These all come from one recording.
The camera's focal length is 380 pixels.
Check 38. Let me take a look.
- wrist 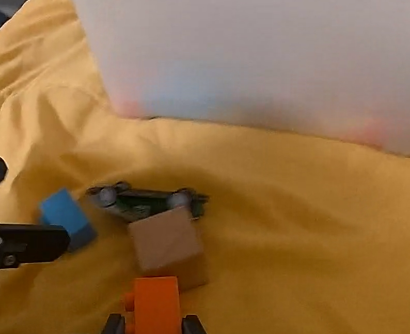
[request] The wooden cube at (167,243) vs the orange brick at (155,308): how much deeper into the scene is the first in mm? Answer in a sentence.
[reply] Subtracting the depth of the orange brick at (155,308) from that of the wooden cube at (167,243) gives 45 millimeters.
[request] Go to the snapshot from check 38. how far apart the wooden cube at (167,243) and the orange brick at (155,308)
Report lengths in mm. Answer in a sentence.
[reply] The estimated distance from the orange brick at (155,308) to the wooden cube at (167,243) is 47 millimeters.
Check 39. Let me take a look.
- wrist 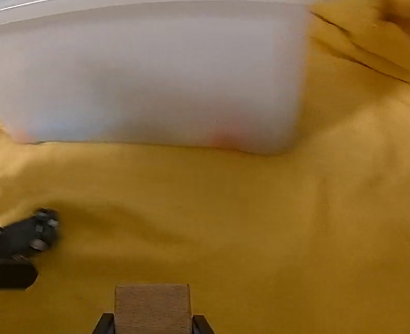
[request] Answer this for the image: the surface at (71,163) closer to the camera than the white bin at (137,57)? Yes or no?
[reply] No
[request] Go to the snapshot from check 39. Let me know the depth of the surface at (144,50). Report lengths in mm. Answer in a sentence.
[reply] The distance between the lens and the surface at (144,50) is 215 millimeters.
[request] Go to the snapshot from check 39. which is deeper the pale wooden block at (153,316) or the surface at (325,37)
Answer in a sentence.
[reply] Ranking the pale wooden block at (153,316) and the surface at (325,37) by depth, the farther comes out as the surface at (325,37).
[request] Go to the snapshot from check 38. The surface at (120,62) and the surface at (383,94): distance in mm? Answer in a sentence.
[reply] Going straight from the surface at (120,62) to the surface at (383,94) covers 171 millimeters.
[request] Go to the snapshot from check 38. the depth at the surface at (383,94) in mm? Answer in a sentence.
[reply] Looking through the camera, the surface at (383,94) is about 217 millimeters away.
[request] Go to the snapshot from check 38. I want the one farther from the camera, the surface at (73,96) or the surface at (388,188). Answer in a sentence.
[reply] In terms of distance to the camera, between the surface at (73,96) and the surface at (388,188) the larger belongs to the surface at (73,96).
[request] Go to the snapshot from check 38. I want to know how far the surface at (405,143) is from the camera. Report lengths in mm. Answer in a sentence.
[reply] The camera is separated from the surface at (405,143) by 237 millimeters.
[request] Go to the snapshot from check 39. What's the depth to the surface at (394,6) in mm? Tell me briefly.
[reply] The depth of the surface at (394,6) is 279 millimeters.
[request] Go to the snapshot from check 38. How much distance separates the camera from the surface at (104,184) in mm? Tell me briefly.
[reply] The surface at (104,184) sits 226 millimeters from the camera.
